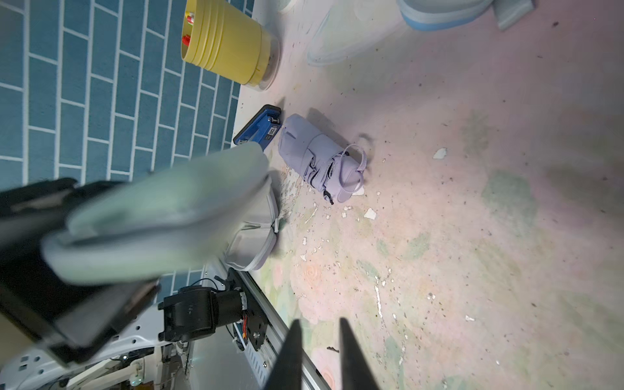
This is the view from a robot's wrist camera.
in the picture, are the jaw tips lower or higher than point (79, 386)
Higher.

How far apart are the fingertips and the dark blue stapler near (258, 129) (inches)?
16.0 inches.

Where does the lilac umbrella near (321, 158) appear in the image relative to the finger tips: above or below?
Above.

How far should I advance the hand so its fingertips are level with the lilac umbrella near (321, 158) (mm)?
216 millimeters.

